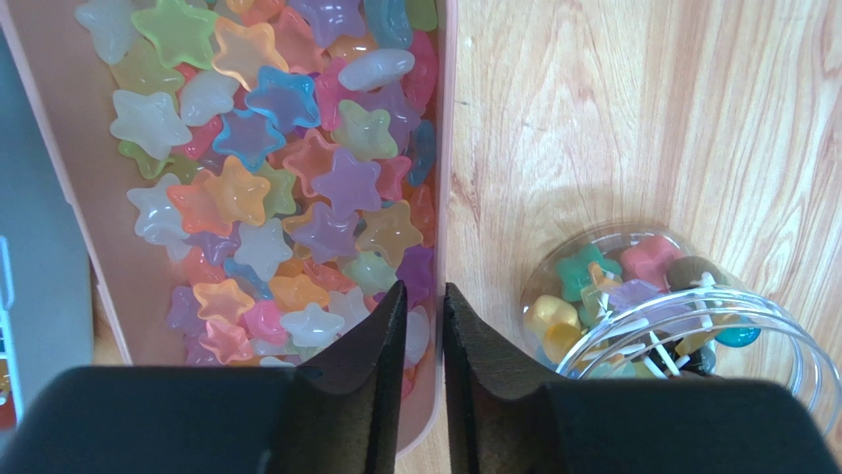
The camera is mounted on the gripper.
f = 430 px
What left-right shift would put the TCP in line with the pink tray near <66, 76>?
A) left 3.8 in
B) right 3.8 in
A
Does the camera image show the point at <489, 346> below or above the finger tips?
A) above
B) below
B
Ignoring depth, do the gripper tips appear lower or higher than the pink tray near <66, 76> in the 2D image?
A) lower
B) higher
A
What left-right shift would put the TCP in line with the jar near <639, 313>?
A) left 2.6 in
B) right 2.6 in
B
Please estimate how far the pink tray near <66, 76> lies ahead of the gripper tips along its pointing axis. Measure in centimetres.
2.6 cm
